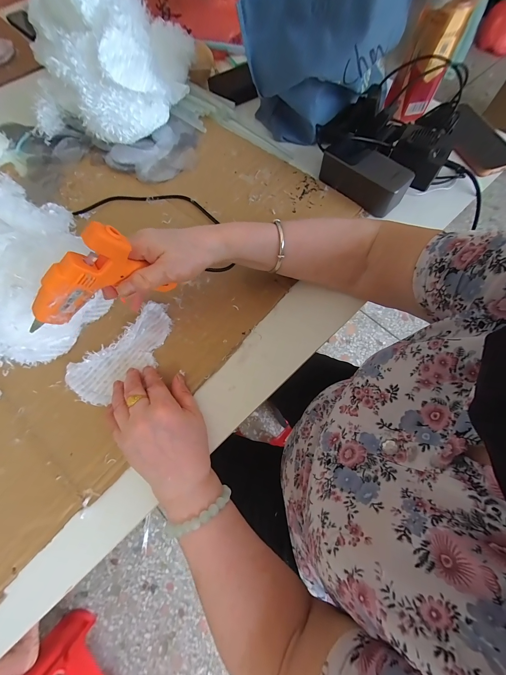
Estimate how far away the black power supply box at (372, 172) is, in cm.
39.2
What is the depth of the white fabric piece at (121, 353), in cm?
33.1
